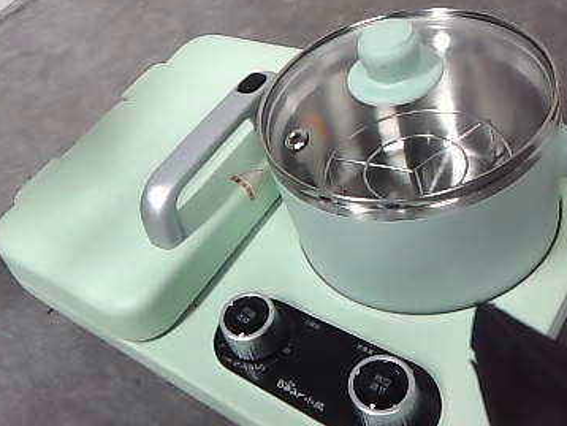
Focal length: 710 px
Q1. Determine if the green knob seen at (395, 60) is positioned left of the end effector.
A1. Nope.

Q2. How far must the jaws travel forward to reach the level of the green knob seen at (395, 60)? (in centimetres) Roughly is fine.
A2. Estimated 23 cm.

